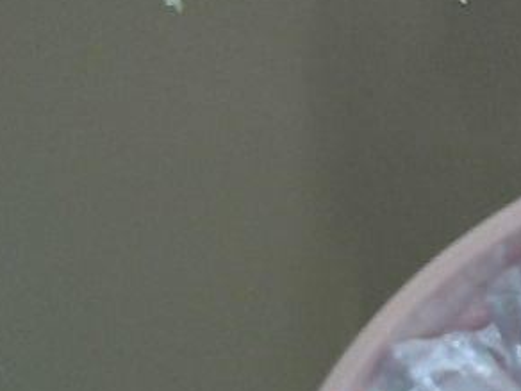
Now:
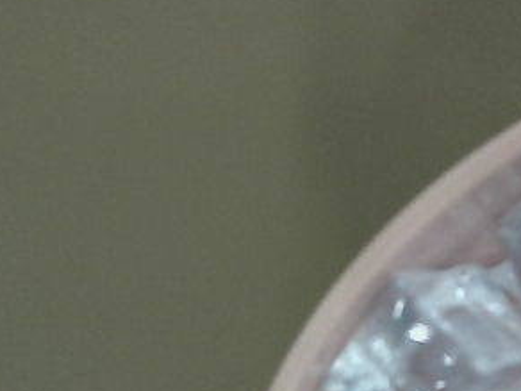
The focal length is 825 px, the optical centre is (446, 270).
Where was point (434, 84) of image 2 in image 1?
[430, 144]
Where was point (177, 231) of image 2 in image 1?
[189, 276]
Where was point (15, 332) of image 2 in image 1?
[34, 370]
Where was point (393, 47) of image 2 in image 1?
[392, 109]
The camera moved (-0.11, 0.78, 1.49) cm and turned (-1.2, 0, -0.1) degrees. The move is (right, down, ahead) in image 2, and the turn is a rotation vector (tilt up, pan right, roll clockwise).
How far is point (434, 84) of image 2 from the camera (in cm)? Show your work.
In image 1: (430, 144)
Lens distortion: small
With the camera's turn undone = (430, 144) rotated by (1.2, 0, 0.1) degrees = (430, 126)
Disparity in y = 126 - 84 = 42 px
Pixels from centre = 126 - 270 = -144 px
Depth = (focal length * move down - pixels from centre * move ahead) / disparity = (825 * 0.78 - (-144) * 1.49) / 42 = (643.5 - (-214.56)) / 42 = 858.06 / 42 = 20.4 cm
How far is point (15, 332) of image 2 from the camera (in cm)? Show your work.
In image 1: (34, 370)
Lens distortion: small
With the camera's turn undone = (34, 370) rotated by (1.2, 0, 0.1) degrees = (35, 352)
Disparity in x = 35 - 15 = 20 px
Pixels from centre = 35 - 446 = -411 px
Depth = (focal length * move right - pixels from centre * move ahead) / disparity = (825 * (-0.11) - (-411) * 1.49) / 20 = (-90.75 - (-612.39)) / 20 = 521.64 / 20 = 26.1 cm
